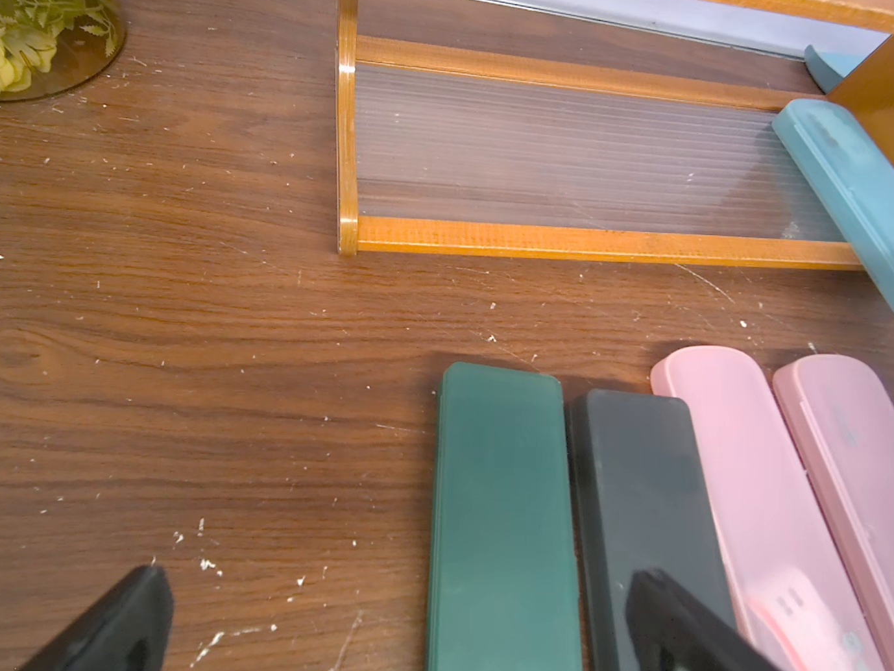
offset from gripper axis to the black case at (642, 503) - 4.9 inches to the right / 3.8 inches down.
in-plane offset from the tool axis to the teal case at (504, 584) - 1.7 inches to the right / 4.2 inches down.
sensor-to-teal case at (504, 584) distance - 8.1 inches.
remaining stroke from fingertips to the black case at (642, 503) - 4.2 inches.
